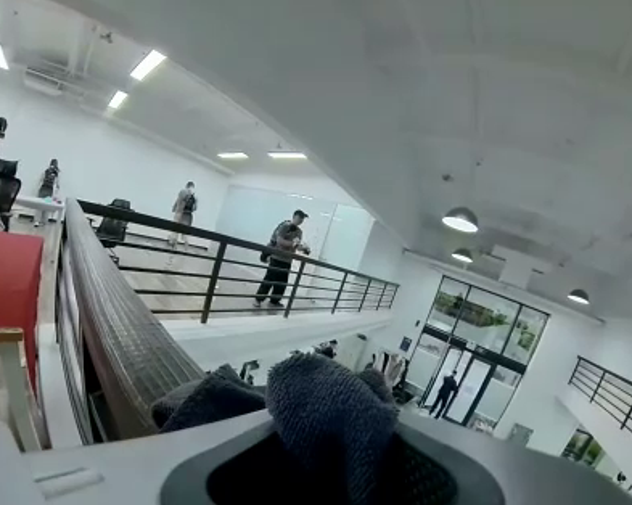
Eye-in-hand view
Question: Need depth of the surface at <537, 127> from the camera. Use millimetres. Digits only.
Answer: 2097

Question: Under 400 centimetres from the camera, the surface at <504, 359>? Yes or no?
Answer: No.

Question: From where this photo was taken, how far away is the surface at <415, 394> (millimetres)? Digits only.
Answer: 6153

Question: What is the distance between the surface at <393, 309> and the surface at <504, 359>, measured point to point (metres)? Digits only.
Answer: 3.60

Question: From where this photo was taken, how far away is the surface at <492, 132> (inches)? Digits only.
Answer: 103

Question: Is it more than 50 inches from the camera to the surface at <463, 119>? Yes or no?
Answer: Yes.

